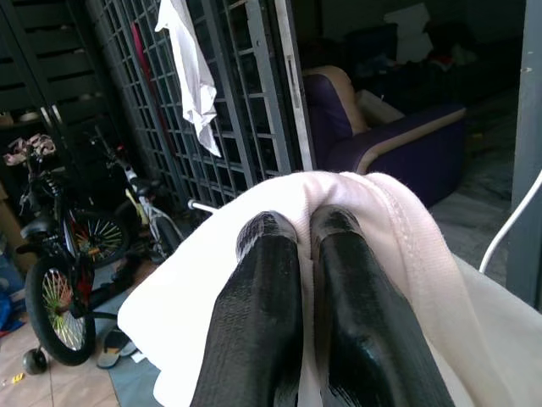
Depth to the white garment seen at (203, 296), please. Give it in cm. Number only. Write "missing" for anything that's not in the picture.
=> 10.5
